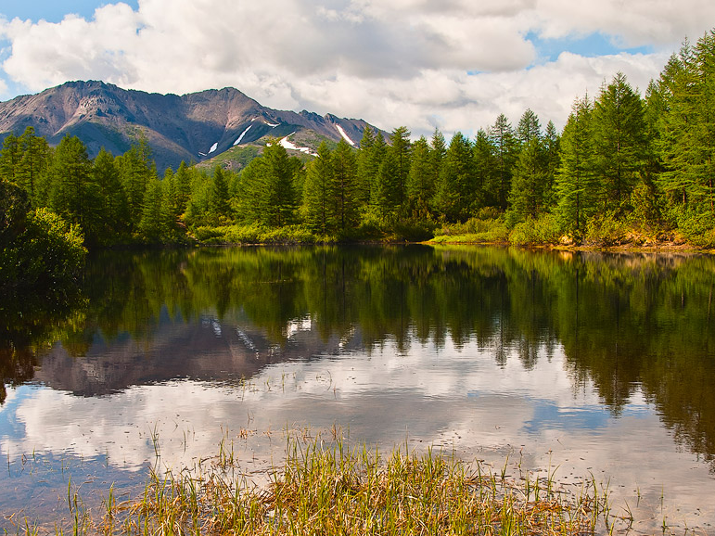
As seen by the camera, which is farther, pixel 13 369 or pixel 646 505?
pixel 13 369

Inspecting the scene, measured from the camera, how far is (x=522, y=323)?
23112 mm

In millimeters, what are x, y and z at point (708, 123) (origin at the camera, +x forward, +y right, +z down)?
(55419, 34624, -14236)

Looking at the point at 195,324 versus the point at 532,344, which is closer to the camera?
the point at 532,344

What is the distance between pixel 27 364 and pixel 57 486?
9784mm

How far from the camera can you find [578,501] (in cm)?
794

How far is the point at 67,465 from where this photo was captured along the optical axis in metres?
9.67

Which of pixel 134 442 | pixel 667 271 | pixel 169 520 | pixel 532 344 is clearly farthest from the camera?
pixel 667 271

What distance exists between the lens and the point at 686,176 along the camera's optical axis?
57.5m

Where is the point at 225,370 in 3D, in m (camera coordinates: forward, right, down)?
(16.27, -3.80, 2.96)

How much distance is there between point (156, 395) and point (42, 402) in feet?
8.60

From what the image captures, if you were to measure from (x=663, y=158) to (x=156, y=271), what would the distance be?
57.3 metres

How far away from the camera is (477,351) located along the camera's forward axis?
718 inches

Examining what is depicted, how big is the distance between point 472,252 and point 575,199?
15.9 meters

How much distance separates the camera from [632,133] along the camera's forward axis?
69.7 meters

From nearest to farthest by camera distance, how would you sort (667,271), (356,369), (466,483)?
(466,483) → (356,369) → (667,271)

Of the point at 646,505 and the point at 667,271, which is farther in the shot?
the point at 667,271

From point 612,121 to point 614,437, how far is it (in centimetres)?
6782

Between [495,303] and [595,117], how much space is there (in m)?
54.9

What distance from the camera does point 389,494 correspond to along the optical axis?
300 inches

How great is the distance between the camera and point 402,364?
1660cm

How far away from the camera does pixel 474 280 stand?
125 feet

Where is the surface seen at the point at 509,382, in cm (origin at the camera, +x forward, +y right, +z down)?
(1468, 397, 299)
